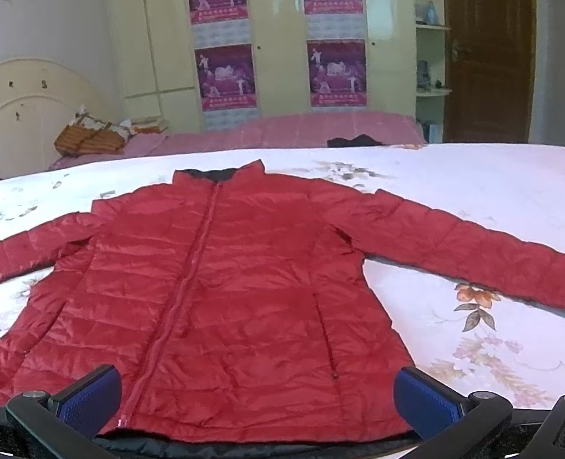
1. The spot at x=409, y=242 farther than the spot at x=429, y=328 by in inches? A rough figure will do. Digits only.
6
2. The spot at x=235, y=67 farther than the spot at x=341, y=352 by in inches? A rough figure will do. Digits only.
87
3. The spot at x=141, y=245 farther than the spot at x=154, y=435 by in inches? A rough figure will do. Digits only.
11
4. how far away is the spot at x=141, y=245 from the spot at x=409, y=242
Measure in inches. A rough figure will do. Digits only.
15
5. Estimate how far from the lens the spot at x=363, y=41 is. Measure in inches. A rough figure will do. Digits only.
99
